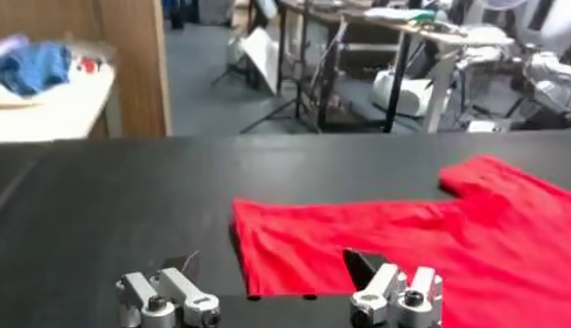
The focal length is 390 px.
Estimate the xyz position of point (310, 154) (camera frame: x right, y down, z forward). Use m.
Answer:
(0.037, -0.015, 0.611)

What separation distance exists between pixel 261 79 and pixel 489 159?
3.051 meters

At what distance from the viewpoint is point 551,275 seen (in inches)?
16.13

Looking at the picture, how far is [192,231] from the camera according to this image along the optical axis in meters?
0.426

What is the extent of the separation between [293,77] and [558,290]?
299.7 centimetres

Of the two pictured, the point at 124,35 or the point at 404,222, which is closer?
the point at 404,222

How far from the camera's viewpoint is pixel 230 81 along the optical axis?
3.518m

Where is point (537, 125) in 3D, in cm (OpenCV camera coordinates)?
(138.3, -21.3, 221.8)

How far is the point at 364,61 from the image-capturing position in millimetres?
4023

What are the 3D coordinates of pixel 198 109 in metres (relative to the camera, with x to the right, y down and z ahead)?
(-0.664, -0.409, 2.901)

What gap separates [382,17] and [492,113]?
1.738 metres

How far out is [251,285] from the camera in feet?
1.184

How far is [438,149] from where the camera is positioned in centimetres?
66.1

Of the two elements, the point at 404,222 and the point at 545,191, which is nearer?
the point at 404,222

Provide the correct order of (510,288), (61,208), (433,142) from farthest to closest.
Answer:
1. (433,142)
2. (61,208)
3. (510,288)

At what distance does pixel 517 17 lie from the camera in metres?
1.958

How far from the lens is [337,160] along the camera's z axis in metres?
0.603

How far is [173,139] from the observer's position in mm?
617

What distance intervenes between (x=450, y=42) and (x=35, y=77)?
1.458 meters

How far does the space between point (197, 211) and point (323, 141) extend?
273 millimetres

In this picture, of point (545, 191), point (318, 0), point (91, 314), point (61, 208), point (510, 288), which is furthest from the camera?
point (318, 0)

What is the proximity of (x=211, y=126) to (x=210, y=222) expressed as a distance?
2277 millimetres

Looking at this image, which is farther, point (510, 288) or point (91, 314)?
point (510, 288)
